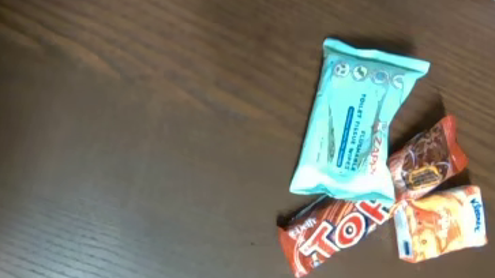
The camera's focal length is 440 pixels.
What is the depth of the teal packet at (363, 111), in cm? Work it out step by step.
True span ~ 12.1 cm
Edges: (343, 198), (377, 51)
Span in pixels = sqrt((377 - 343)**2 + (198 - 51)**2) = 151 px
Depth = focal length * true span / span in pixels = 440 * 12.1 / 151 = 35.3 cm
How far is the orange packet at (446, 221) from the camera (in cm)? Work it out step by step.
True span ~ 7.4 cm
Edges: (397, 234), (483, 213)
Span in pixels = sqrt((483 - 397)**2 + (234 - 213)**2) = 89 px
Depth = focal length * true span / span in pixels = 440 * 7.4 / 89 = 36.6 cm
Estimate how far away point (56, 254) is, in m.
0.35
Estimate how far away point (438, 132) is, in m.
0.37
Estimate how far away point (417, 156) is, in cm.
36.8
